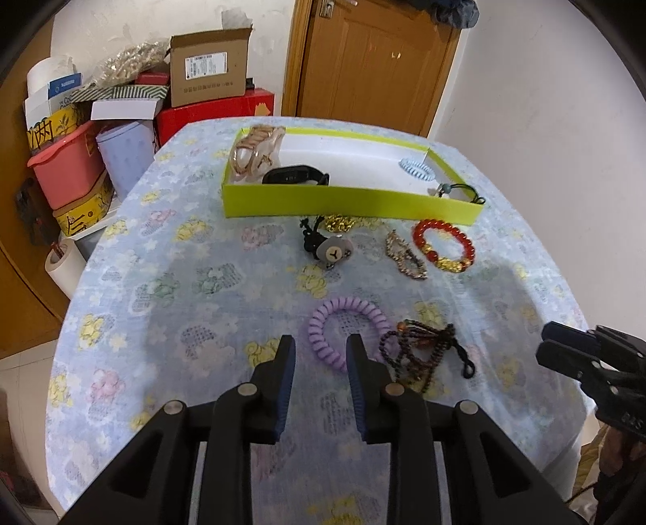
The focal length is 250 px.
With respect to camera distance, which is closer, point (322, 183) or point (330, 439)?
point (330, 439)

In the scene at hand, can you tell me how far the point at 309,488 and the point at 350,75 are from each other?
1.192 meters

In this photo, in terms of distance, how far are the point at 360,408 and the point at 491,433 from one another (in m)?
0.045

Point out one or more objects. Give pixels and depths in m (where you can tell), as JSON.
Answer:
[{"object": "blue coil", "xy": [416, 168], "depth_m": 0.324}, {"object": "dark beads", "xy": [420, 351], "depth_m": 0.147}, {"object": "purple coil", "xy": [347, 329]}, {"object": "wooden door", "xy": [375, 61]}, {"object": "black band", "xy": [294, 176]}, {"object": "hair tie", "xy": [460, 190]}]

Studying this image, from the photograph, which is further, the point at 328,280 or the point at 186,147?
the point at 186,147

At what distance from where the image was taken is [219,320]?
0.470 feet

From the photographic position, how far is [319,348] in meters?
0.140

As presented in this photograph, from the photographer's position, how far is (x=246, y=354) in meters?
0.133

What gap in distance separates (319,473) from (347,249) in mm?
149

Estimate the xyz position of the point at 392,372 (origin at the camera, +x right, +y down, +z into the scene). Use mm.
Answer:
(44, 57, 137)

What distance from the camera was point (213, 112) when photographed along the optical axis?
601 millimetres

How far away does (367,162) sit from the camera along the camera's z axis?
30.6 cm

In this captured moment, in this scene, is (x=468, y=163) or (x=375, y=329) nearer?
(x=375, y=329)

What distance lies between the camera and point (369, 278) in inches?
7.16

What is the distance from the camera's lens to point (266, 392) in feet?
0.250

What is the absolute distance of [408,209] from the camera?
226 millimetres

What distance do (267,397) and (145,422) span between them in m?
0.092

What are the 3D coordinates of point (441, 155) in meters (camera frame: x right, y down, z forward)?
(0.241, -0.241, 0.405)
